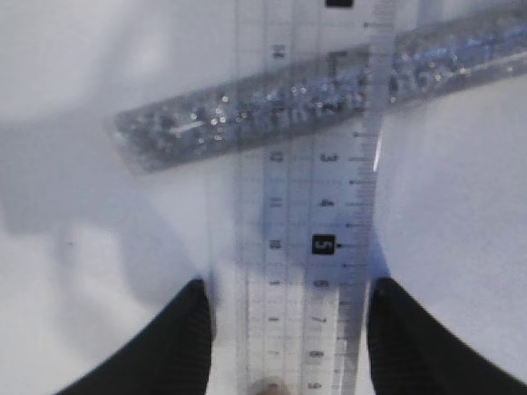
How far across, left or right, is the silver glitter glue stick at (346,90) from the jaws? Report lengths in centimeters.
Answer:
right by 1.2
